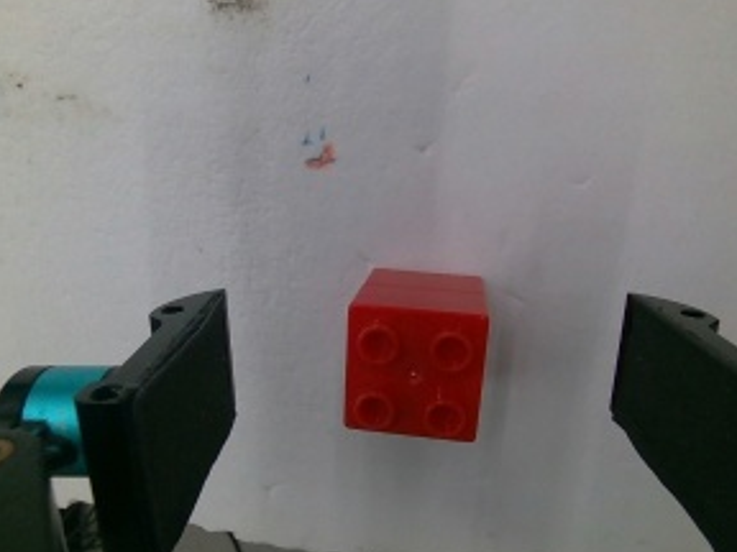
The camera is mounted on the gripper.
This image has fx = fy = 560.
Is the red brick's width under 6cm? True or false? true
